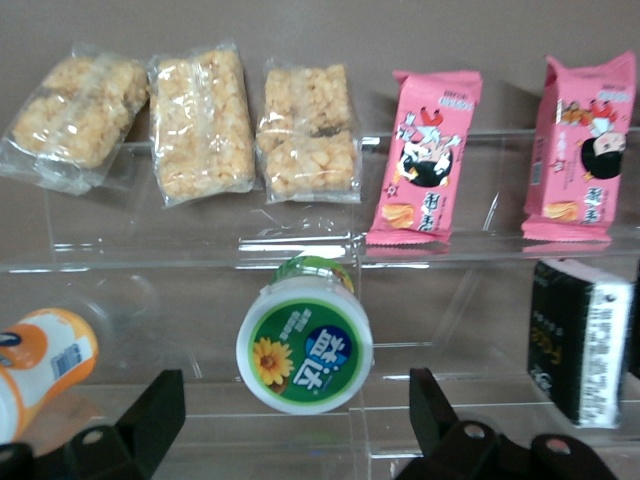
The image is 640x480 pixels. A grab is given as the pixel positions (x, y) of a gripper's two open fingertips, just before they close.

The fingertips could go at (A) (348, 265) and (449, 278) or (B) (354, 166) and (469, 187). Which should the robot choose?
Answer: B

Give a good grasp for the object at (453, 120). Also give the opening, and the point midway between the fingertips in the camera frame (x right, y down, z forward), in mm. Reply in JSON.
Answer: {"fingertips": [[366, 157], [461, 174]], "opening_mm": 69, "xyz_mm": [65, -53, 276]}

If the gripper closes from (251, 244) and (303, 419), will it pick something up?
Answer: Yes

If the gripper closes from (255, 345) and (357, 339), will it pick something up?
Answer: No

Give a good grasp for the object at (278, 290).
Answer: [[225, 319], [387, 336]]

